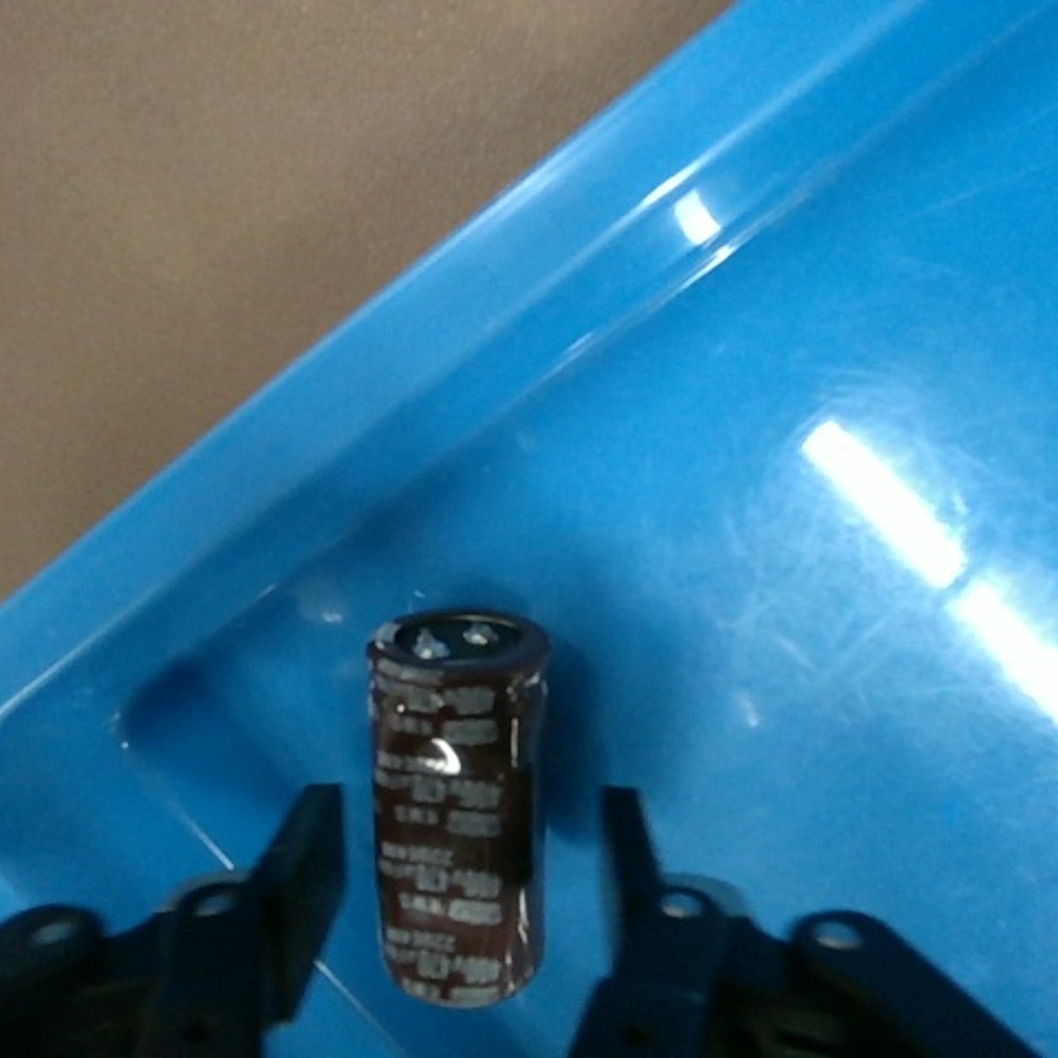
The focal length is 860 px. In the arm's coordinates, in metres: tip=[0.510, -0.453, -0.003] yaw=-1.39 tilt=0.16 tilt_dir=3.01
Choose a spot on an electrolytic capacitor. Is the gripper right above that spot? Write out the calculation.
Electrolytic capacitor: pixel (455, 829)
Where the gripper would land: (469, 861)
Gap right in the picture ≈ 0.001 m
Gap up in the picture ≈ 0.023 m
Picture right, in the arm's axes = (cos(yaw), sin(yaw)) = (cos(-1.39), sin(-1.39)) = (0.180, -0.984)
Picture up, in the arm's axes = (-sin(yaw), cos(yaw)) = (0.984, 0.180)
Move = gap right · picture right + gap up · picture up = 0.001 · (0.180, -0.984) + 0.023 · (0.984, 0.180) = (0.023, 0.003) m
Target = tip + move = (0.510, -0.453) + (0.023, 0.003) = (0.533, -0.450) m
Distance to move = √(0.023² + 0.003²) = 0.023 m
Lined up (within 0.02 m)? 0.023 ≥ 0.02, so no
